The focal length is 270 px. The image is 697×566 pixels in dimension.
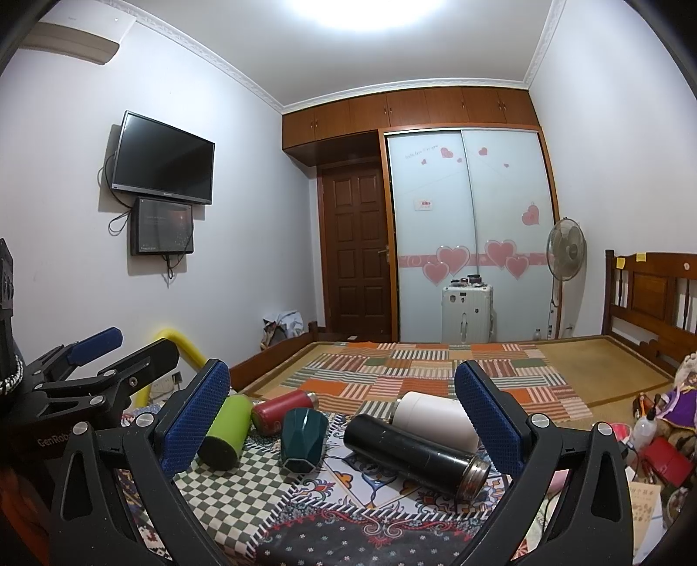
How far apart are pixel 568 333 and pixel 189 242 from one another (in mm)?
2771

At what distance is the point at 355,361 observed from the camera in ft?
4.171

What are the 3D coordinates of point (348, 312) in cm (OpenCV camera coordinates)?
(9.1, 27.2, 306.5)

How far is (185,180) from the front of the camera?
1.263 meters

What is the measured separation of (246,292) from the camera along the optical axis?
1964 mm

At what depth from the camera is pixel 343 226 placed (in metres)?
2.988

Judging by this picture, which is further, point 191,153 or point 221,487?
point 191,153

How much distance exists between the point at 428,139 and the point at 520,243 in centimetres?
119.0

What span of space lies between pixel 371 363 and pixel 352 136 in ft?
6.725

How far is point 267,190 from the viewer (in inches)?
88.08

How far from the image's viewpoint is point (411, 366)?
114.1 cm

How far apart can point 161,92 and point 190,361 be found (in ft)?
5.488

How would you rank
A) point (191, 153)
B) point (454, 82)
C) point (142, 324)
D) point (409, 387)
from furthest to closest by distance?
1. point (454, 82)
2. point (191, 153)
3. point (142, 324)
4. point (409, 387)

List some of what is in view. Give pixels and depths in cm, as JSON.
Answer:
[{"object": "fan", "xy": [566, 252], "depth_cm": 130.6}]

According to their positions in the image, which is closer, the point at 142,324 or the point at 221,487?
the point at 221,487

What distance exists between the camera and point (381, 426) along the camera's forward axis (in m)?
0.334

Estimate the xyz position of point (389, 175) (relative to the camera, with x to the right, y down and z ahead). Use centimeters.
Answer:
(41.8, -98.1, 216.0)

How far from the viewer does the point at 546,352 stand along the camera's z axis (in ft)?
3.380
